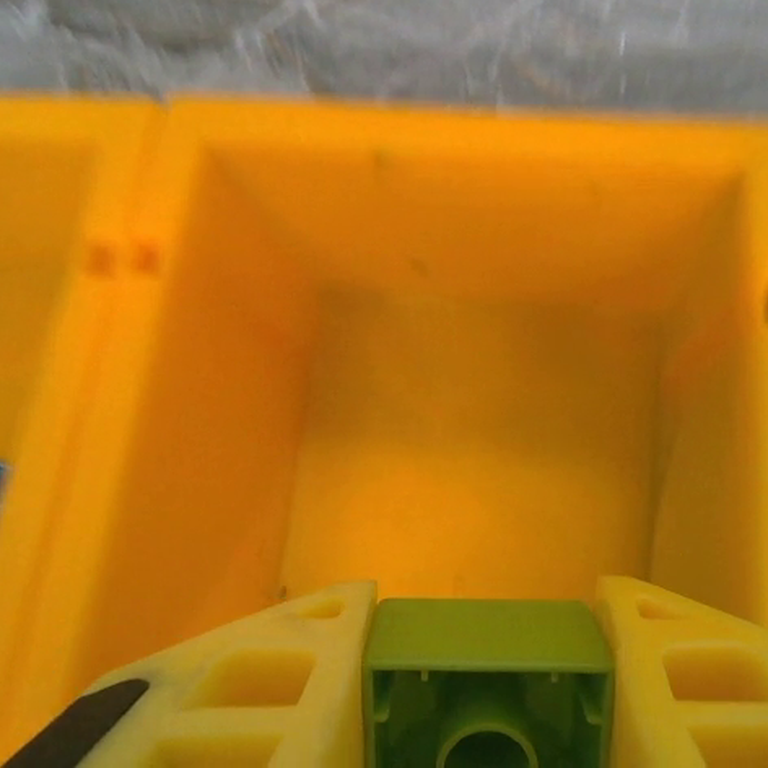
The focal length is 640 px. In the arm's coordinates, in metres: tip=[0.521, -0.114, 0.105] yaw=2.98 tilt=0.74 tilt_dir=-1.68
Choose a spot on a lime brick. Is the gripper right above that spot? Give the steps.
Lime brick: pixel (490, 635)
Where the gripper would land: (485, 618)
Offset right in the image ≈ 0.001 m
Offset up in the image ≈ -0.001 m
Image right, in the arm's axes = (cos(yaw), sin(yaw)) = (cos(2.98), sin(2.98)) = (-0.987, 0.161)
Image up, in the arm's axes = (-sin(yaw), cos(yaw)) = (-0.161, -0.987)
Move = offset right * image right + offset up * image up = 0.001 * (-0.987, 0.161) + (-0.001) * (-0.161, -0.987) = (-0.001, 0.001) m
Goal = tip + move = (0.521, -0.114) + (-0.001, 0.001) = (0.520, -0.113) m
Distance to move = sqrt((-0.001)^2 + 0.001^2) = 0.001 m
Lined up (within 0.02 m)? 0.001 < 0.02, so yes
